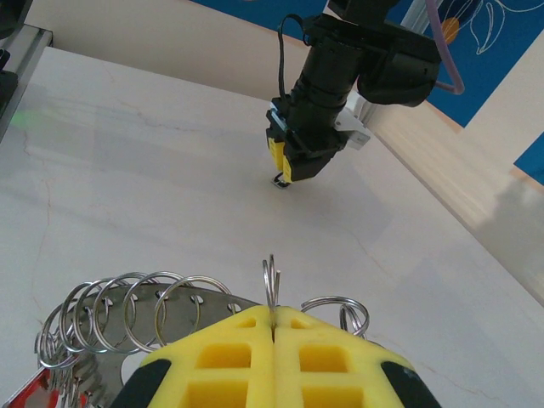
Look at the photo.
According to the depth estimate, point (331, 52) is 0.309 metres from the camera.
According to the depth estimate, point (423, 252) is 0.494 metres from the camera.
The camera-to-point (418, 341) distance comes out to 0.349 metres.
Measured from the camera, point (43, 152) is 0.355 metres away.
